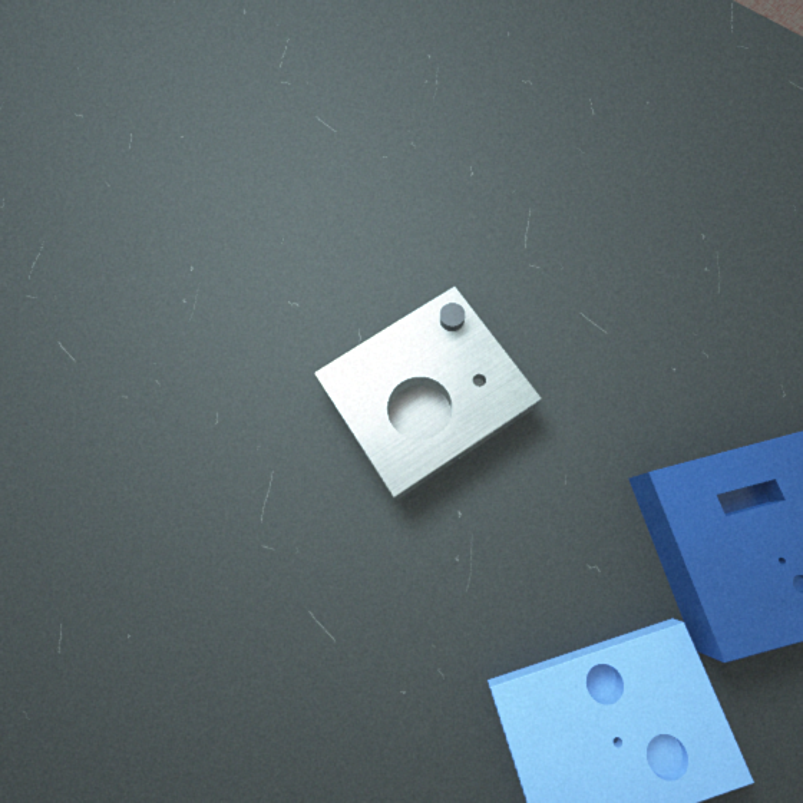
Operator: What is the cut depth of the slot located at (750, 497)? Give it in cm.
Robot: 1.5 centimeters
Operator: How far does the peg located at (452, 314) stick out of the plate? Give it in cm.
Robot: 0.9 centimeters
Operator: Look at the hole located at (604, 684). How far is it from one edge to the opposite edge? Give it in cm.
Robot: 2.2 centimeters
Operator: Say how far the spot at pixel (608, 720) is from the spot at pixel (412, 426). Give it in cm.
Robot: 21.5 centimeters
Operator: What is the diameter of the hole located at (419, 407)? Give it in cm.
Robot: 4.5 centimeters
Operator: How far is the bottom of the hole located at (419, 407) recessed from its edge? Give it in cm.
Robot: 2.0 centimeters
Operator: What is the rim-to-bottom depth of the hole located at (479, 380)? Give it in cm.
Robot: 1.0 centimeters
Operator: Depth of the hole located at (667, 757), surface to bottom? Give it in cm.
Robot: 0.7 centimeters
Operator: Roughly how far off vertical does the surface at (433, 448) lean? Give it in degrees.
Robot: 90°
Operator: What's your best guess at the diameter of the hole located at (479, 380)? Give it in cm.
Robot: 1.0 centimeters
